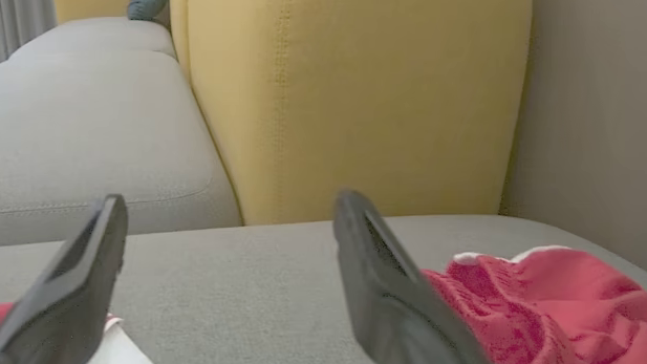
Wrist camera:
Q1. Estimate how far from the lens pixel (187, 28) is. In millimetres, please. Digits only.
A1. 1612

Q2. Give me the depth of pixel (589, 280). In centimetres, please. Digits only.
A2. 33.9

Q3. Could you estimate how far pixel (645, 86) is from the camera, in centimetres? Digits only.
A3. 51.7

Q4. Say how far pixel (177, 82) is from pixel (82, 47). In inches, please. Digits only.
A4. 22.9

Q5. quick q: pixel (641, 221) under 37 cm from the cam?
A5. no

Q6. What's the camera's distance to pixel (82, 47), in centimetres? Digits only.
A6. 150.3

